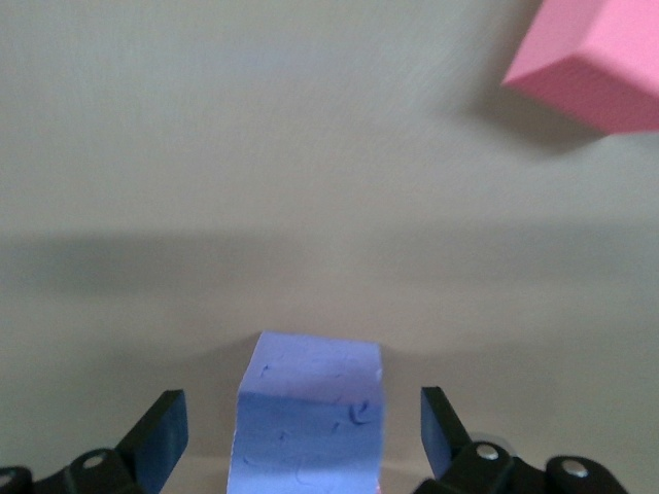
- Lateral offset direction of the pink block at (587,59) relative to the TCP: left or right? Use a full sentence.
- The pink block at (587,59) lies to the gripper's right.
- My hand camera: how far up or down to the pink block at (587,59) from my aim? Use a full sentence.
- According to the wrist camera, the pink block at (587,59) sits relative to the claw's center line at 12.6 cm up.
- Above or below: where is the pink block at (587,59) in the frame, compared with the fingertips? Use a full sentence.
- The pink block at (587,59) appears above the fingertips in the frame.
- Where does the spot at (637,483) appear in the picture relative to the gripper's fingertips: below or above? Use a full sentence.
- In the picture, the spot at (637,483) is below the gripper's fingertips.
